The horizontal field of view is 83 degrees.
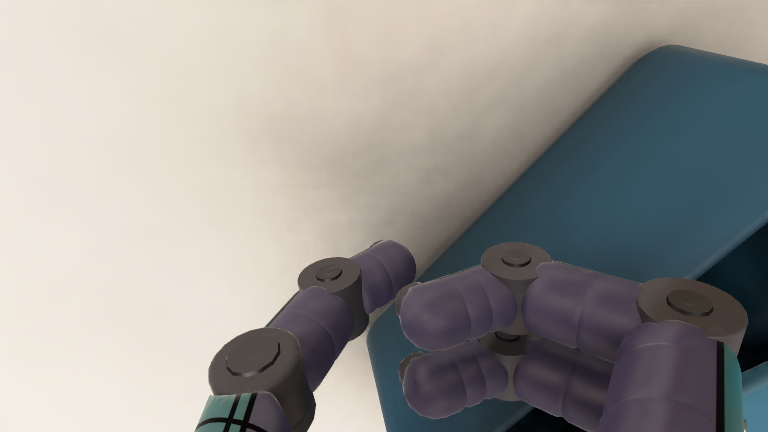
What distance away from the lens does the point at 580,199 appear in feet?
0.32

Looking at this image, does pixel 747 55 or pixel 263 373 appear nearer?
pixel 263 373

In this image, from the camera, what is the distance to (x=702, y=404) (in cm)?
4.2

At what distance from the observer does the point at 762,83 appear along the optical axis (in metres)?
0.08

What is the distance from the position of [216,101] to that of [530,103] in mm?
76

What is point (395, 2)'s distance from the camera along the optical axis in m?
0.09

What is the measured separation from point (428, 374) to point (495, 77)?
7.2 centimetres

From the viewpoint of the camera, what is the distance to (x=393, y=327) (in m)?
0.12

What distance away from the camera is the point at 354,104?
10.3 cm

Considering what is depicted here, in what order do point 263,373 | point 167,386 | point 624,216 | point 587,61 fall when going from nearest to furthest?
point 263,373 → point 624,216 → point 587,61 → point 167,386

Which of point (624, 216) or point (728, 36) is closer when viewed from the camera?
point (624, 216)

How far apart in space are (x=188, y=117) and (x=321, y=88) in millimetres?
30

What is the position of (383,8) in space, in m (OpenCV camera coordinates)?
(0.000, -0.044, 0.094)

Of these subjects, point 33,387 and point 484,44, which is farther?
point 33,387

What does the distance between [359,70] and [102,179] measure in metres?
0.06

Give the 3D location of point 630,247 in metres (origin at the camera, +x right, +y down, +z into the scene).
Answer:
(0.047, 0.006, 0.084)

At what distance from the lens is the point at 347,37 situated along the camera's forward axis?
0.10m

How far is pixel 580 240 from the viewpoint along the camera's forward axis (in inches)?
3.66

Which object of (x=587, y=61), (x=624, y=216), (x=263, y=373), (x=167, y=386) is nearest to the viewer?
(x=263, y=373)

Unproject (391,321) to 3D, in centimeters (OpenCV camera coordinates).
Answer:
(0.2, 3.1, 12.7)

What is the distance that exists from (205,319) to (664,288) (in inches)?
4.45

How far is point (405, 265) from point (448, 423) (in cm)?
3.6

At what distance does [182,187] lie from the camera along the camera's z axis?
10.5cm
